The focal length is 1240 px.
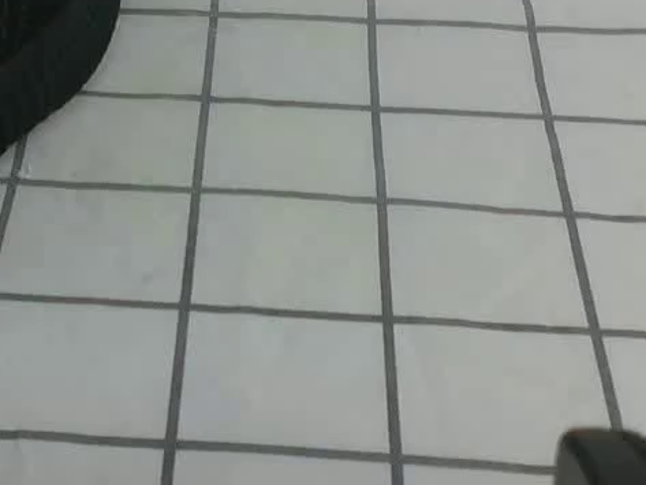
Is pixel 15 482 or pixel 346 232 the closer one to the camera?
pixel 15 482

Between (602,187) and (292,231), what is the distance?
3.68 inches

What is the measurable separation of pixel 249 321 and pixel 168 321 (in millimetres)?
21

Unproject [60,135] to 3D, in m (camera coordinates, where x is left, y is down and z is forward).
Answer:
(0.082, -0.033, 0.380)

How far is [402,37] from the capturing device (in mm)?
427

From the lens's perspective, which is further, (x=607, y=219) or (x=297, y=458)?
(x=607, y=219)

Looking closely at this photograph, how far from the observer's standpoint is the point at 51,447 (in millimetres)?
295

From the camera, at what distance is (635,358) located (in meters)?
0.327

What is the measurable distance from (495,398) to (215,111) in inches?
5.35

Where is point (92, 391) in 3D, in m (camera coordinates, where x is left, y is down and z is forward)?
(0.058, 0.038, 0.308)

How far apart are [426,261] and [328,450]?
0.071m

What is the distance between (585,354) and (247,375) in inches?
3.41

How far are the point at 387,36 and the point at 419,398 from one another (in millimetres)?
159

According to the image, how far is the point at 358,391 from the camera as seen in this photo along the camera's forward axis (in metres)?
0.313

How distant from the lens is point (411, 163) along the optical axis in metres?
0.379

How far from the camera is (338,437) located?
30.2cm

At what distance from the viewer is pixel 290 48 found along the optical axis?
42.0 cm

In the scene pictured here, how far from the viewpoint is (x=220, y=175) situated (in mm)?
370

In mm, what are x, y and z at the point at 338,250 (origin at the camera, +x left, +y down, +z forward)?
(-4, 2, 350)

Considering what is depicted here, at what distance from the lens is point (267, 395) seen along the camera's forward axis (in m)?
0.311
